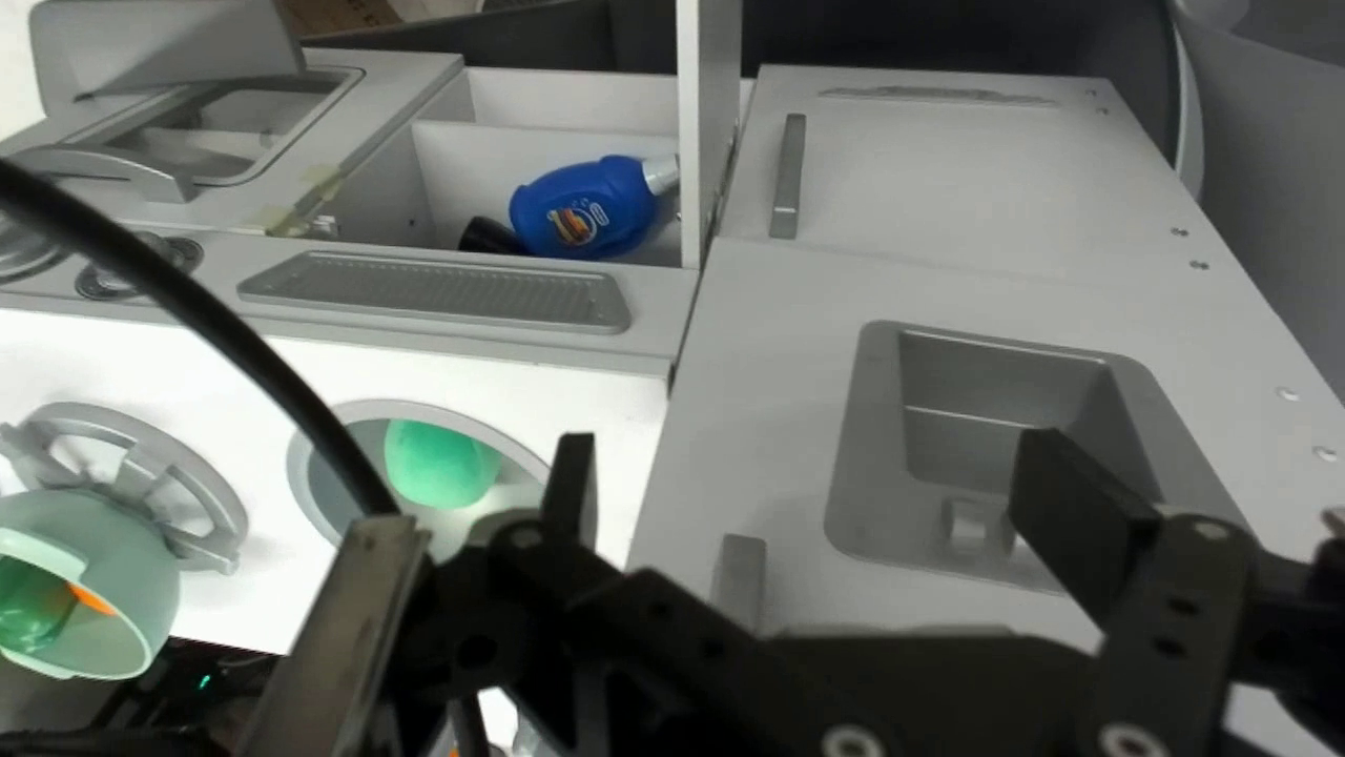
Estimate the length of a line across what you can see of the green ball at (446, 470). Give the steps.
True size ≈ 5.7 cm
Edge pixels: (383, 452), (492, 483)
Size in pixels = √((492 − 383)² + (483 − 452)²) = 113 px
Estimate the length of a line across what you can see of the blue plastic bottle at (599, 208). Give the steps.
True size ≈ 10.4 cm
Edge pixels: (515, 230), (662, 193)
Size in pixels = √((662 − 515)² + (230 − 193)²) = 152 px
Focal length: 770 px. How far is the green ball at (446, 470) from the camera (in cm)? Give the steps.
Depth = focal length × true size / size in pixels = 770 × 5.7 / 113 = 38.8 cm
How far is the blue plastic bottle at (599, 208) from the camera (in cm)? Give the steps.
Depth = focal length × true size / size in pixels = 770 × 10.4 / 152 = 52.7 cm
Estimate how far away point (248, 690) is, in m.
2.110
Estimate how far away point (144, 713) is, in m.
2.097
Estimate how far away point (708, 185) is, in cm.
38.6
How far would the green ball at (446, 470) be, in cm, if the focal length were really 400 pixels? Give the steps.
Depth = focal length × true size / size in pixels = 400 × 5.7 / 113 = 20.2 cm
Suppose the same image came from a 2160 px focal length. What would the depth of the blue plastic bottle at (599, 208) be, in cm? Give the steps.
Depth = focal length × true size / size in pixels = 2160 × 10.4 / 152 = 147.8 cm
